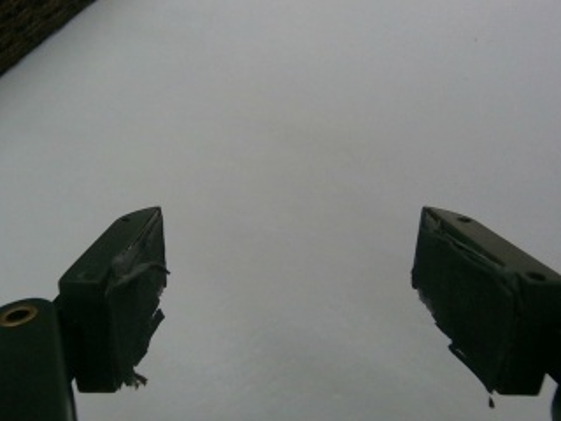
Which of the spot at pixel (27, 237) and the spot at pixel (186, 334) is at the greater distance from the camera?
The spot at pixel (27, 237)
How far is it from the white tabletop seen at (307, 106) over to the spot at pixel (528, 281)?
19.8 centimetres
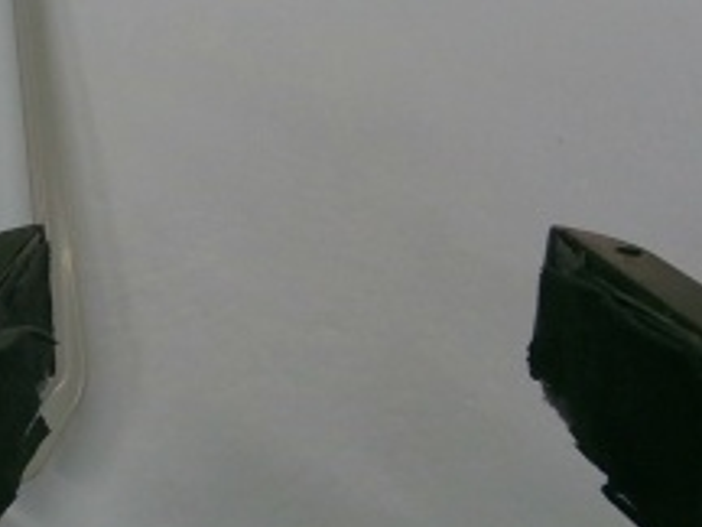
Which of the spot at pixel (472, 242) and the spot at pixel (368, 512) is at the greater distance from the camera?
The spot at pixel (472, 242)
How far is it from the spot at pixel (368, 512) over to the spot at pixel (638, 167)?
12.9 centimetres
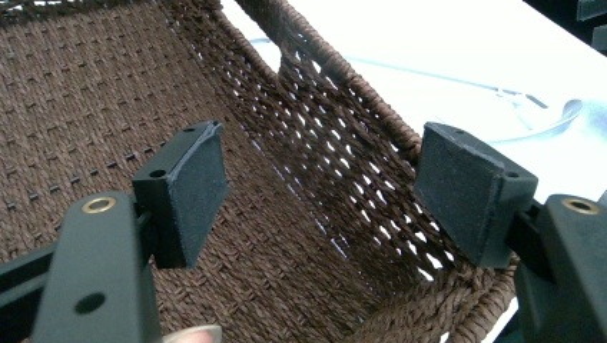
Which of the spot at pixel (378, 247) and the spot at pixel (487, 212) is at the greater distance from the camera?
The spot at pixel (378, 247)
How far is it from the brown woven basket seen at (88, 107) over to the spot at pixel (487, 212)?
27.1 centimetres
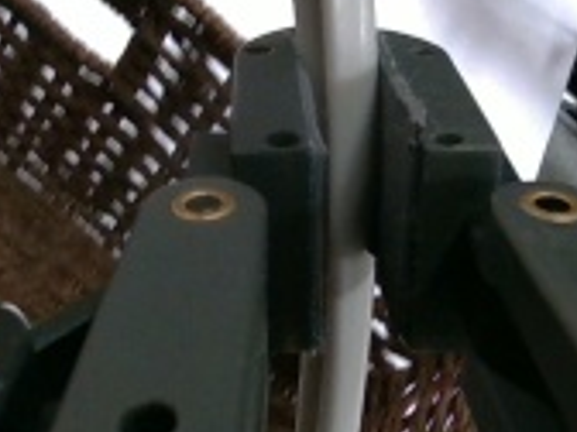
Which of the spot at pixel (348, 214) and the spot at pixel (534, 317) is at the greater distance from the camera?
The spot at pixel (348, 214)
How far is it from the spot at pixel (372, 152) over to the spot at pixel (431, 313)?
2.3 centimetres
